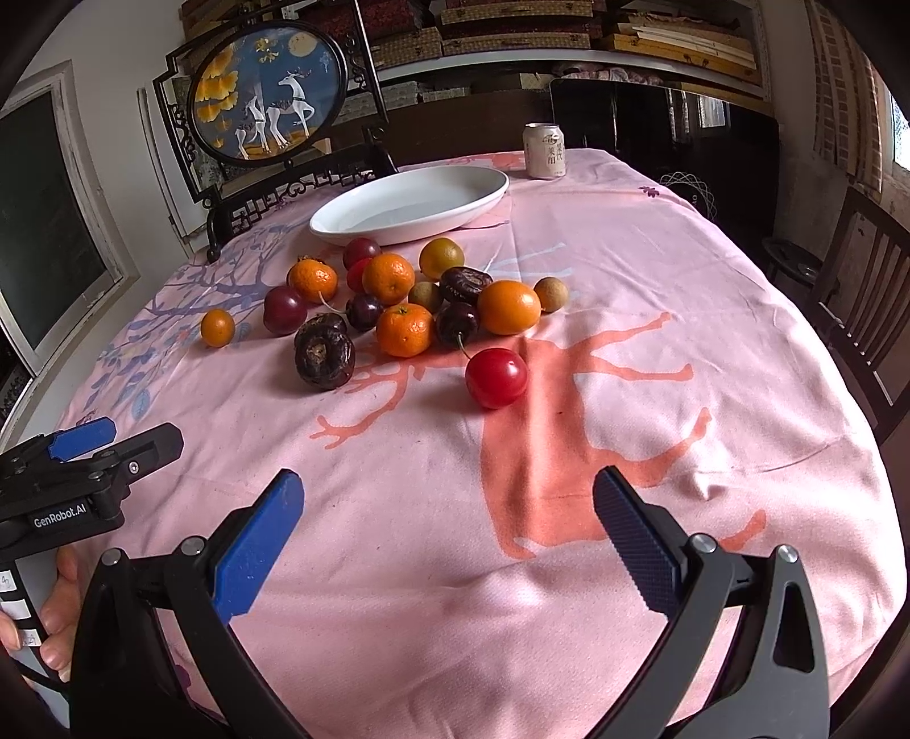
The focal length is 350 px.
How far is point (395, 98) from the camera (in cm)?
102.4
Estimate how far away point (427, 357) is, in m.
0.223
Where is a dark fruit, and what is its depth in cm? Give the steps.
Pixel: (456, 322)
Opposite edges: (457, 302), (457, 348)
Span in pixels = 348 - 302 = 46 px
Real span ≈ 2.8 cm
Depth = focal length × real span / span in pixels = 350 × 2.8 / 46 = 21.3 cm
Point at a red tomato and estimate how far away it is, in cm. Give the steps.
Pixel: (494, 373)
Opposite edges: (465, 378), (528, 378)
Span in pixels = 528 - 465 = 63 px
Real span ≈ 3.2 cm
Depth = focal length × real span / span in pixels = 350 × 3.2 / 63 = 17.8 cm
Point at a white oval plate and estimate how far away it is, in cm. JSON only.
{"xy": [418, 203], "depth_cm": 44.3}
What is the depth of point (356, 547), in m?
0.139
